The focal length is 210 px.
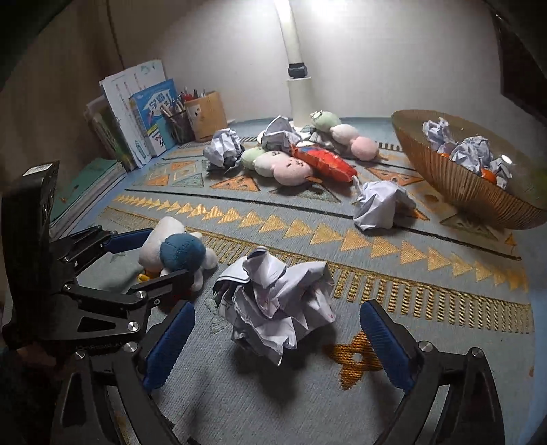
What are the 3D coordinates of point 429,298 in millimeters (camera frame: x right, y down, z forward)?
(116, 42, 124)

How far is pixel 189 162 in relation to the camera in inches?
15.38

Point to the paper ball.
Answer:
(277, 301)

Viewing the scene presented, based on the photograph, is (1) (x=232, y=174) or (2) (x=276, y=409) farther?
(1) (x=232, y=174)

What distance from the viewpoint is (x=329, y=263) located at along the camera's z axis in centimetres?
16.6

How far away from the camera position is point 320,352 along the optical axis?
120 millimetres

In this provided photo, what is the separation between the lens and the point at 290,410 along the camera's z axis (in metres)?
0.10

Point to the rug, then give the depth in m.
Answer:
[444, 342], 0.099 m

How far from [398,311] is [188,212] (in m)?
0.25

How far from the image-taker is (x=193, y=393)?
0.11 meters

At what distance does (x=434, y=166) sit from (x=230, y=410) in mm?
252

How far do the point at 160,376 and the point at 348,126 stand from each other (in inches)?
13.15

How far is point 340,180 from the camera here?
218 mm

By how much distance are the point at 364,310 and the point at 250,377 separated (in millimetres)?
83

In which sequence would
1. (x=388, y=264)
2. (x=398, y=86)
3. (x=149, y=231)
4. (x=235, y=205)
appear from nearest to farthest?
(x=388, y=264) → (x=149, y=231) → (x=235, y=205) → (x=398, y=86)

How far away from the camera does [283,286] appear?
9.8 cm

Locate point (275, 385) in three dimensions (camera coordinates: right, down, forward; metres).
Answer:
(-0.001, 0.089, 0.110)

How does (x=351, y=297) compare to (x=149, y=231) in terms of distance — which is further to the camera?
(x=149, y=231)

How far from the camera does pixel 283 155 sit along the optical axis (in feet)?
0.82
